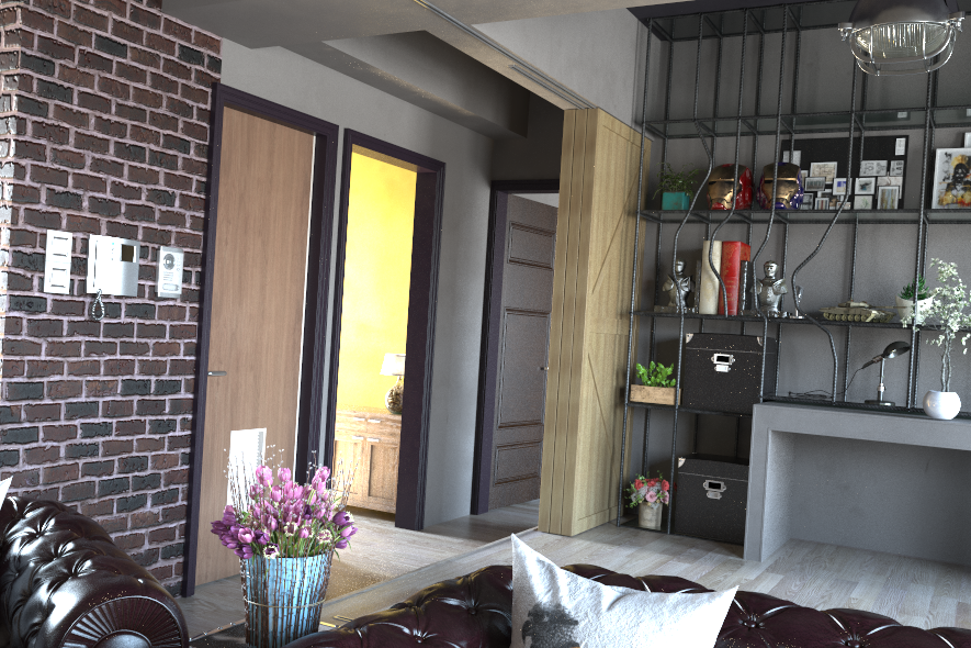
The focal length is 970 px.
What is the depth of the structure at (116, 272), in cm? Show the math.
Edge pixels: (102, 235), (97, 320)
Actual span ~ 37.7 cm
Span in pixels = sqrt((102 - 97)**2 + (320 - 235)**2) = 85 px
Depth = focal length * actual span / span in pixels = 970 * 37.7 / 85 = 430.2 cm
